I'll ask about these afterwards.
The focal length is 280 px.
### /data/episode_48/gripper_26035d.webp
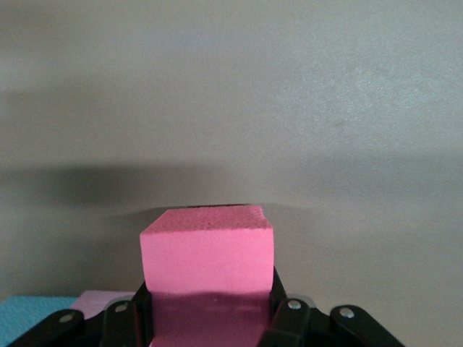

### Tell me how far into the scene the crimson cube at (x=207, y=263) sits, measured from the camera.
~120 mm

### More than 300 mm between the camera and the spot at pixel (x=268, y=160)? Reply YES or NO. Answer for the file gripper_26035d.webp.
NO

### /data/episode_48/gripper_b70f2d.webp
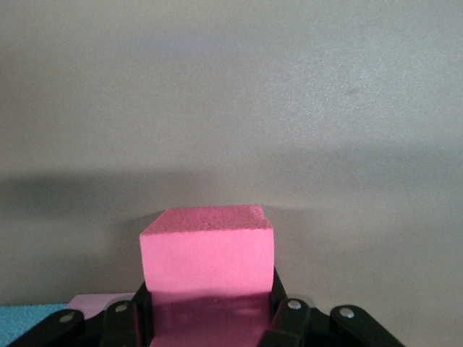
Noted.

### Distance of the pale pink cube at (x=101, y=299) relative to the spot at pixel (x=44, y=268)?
~44 mm

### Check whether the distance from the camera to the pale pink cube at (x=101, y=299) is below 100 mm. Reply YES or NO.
NO

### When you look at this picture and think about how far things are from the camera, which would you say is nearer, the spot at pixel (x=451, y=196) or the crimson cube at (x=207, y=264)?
The crimson cube at (x=207, y=264)

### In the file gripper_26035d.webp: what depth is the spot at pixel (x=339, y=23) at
~184 mm

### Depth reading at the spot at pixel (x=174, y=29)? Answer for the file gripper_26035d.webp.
~187 mm

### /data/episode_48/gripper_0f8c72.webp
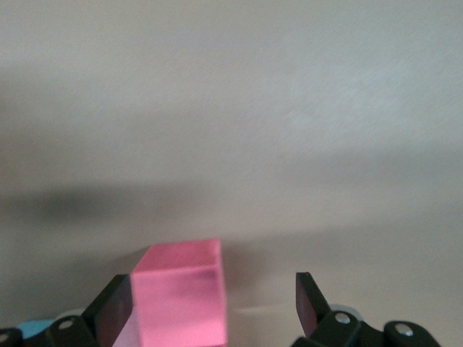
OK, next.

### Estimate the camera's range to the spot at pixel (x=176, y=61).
~235 mm

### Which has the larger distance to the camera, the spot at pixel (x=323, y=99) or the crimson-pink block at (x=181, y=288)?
The spot at pixel (x=323, y=99)

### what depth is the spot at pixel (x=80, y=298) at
~253 mm

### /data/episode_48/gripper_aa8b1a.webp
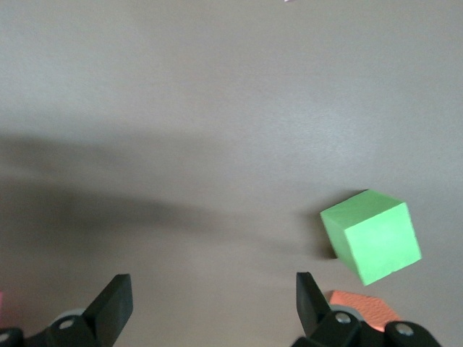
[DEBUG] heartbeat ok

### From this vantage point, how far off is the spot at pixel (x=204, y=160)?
~291 mm

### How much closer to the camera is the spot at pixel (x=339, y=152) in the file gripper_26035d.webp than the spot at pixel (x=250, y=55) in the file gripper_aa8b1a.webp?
85 mm

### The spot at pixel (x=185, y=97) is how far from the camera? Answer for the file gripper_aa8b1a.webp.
~282 mm

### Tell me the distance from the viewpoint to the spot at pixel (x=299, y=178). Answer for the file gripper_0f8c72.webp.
~247 mm

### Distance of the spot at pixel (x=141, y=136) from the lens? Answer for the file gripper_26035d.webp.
~197 mm

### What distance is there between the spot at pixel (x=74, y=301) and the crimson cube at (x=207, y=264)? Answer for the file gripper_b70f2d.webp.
~123 mm

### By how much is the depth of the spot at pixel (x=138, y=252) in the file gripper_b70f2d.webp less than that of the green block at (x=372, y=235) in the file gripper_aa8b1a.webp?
64 mm

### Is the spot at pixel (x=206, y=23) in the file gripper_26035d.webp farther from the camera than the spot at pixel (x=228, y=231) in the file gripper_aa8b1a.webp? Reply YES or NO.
NO

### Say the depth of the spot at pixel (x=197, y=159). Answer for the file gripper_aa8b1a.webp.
~291 mm

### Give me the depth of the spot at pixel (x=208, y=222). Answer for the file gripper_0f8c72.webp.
~248 mm

